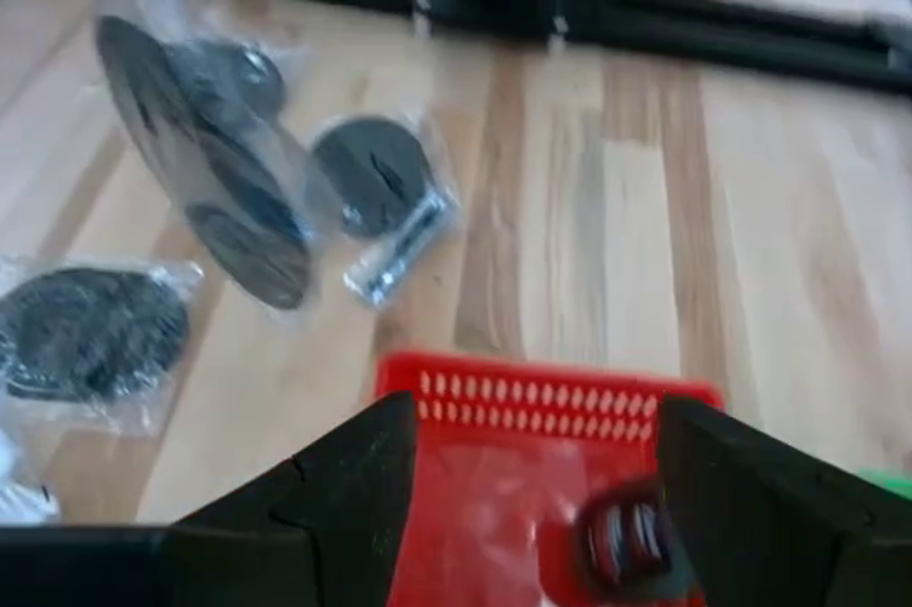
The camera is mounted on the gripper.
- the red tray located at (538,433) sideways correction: right: 1.7 centimetres
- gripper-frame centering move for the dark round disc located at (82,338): left: 21.3 centimetres, then down: 5.4 centimetres
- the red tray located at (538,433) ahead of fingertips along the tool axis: 15.1 centimetres
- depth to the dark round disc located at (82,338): 28.2 centimetres
